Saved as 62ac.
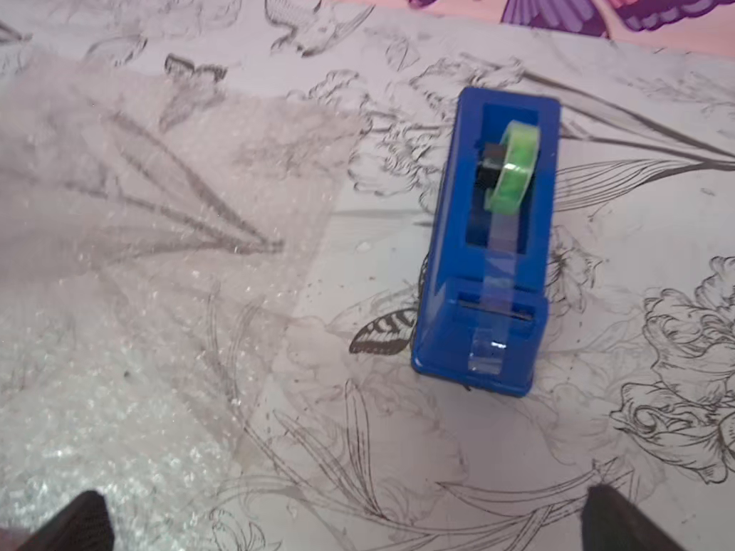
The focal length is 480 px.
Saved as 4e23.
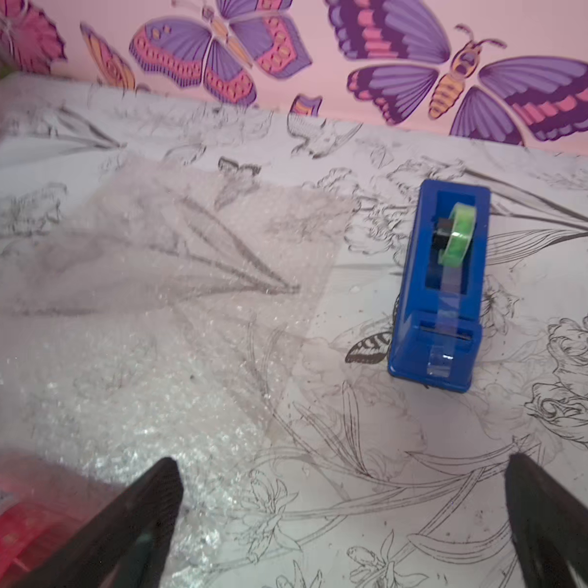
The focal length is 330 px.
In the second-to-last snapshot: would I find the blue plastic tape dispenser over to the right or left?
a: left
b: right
b
